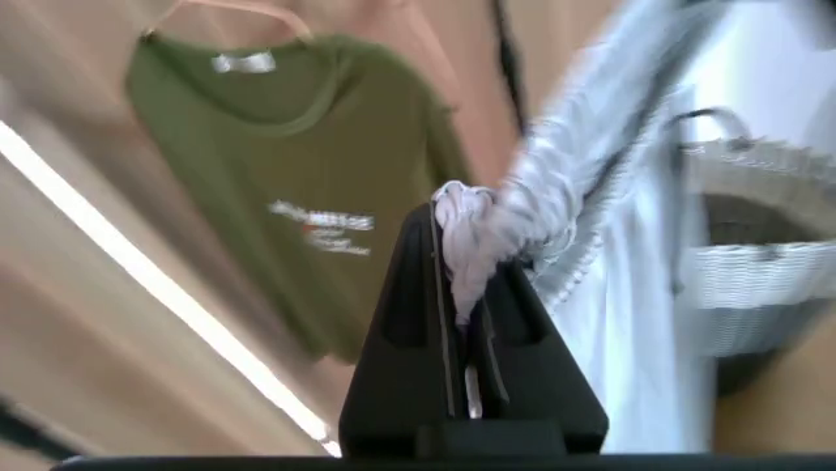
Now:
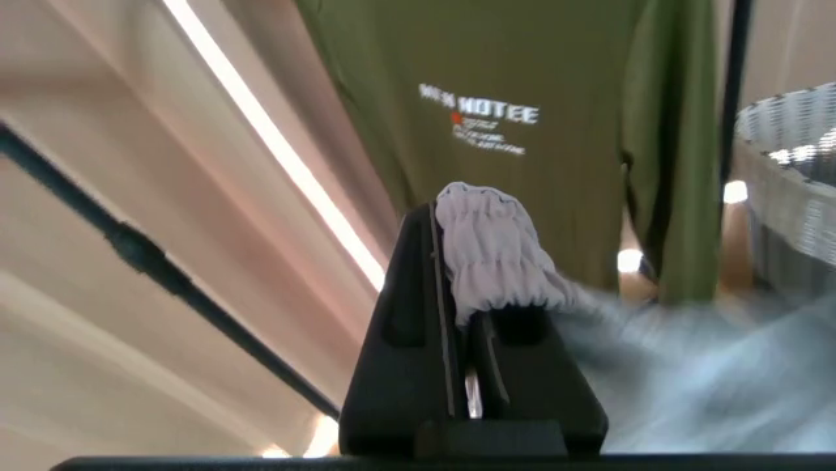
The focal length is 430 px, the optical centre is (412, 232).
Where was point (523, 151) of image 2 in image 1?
[368, 252]
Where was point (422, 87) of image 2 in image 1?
[277, 204]
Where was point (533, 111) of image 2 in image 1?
[370, 219]
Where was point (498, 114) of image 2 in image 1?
[342, 223]
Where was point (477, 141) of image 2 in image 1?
[328, 247]
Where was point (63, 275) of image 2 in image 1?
out of view
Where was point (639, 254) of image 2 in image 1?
hidden
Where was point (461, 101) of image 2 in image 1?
[311, 214]
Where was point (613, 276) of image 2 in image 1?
hidden
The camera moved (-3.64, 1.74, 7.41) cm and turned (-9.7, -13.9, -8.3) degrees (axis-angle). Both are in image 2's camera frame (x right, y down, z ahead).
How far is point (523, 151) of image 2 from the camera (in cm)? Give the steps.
Same point in image 1: (368, 252)
Lens distortion: small
Corrected for the turn = (368, 252) rotated by (9.7, 13.9, 8.3) degrees = (476, 180)
Shift in x = 476 - 523 = -47 px
Pixels from centre = 476 - 412 = 64 px
Depth = (focal length × move right - pixels from centre × move ahead) / shift = (430 × (-3.64) - 64 × 7.41) / (-47) = (-1565.2 - 474.24) / (-47) = -2039.44 / (-47) = 43.4 cm
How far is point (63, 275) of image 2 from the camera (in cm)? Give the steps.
Same point in image 1: out of view, so can't triangulate
Estimated depth ≈ 57.2 cm
